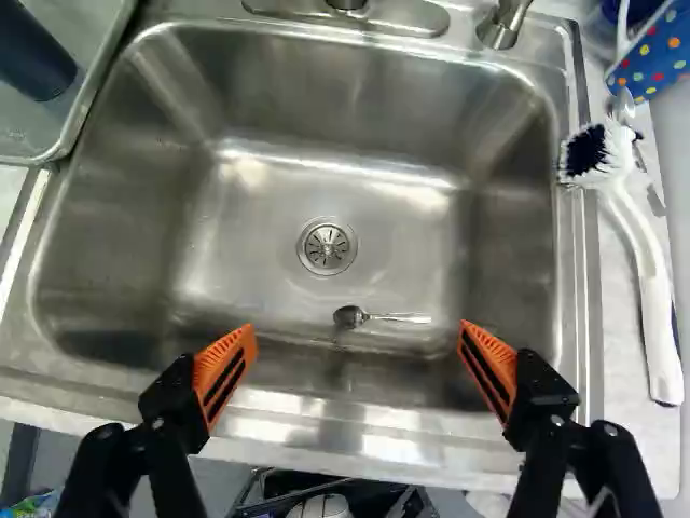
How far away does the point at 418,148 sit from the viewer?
0.458 metres

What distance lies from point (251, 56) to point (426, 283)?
42.5 cm

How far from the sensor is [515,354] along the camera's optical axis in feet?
0.437

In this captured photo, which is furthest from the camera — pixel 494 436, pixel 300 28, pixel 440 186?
pixel 440 186

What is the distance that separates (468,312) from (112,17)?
0.619 metres

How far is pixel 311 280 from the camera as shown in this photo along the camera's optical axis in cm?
45.7

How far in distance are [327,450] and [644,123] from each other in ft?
1.716

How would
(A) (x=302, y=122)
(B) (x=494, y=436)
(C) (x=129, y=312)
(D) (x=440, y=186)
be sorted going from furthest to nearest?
(D) (x=440, y=186) > (A) (x=302, y=122) > (C) (x=129, y=312) > (B) (x=494, y=436)

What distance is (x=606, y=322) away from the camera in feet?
0.839

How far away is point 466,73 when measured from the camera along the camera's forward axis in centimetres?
33.0

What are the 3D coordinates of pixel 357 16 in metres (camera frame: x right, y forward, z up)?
(0.003, 0.311, 0.309)

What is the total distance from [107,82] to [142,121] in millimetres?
64

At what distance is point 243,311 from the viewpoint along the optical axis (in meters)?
0.437

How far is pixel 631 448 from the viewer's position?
9.1 cm

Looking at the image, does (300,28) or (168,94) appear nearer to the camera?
(300,28)

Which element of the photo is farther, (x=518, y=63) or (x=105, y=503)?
(x=518, y=63)

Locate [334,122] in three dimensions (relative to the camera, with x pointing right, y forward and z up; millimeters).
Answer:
(-34, 432, 246)

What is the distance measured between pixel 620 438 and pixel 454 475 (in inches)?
7.35

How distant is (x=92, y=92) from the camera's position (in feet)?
0.875

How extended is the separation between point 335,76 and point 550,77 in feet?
0.905

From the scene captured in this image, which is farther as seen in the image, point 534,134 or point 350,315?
point 350,315

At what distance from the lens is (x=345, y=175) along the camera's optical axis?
0.492 metres

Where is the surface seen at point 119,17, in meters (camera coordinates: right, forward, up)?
(-0.278, 0.284, 0.295)
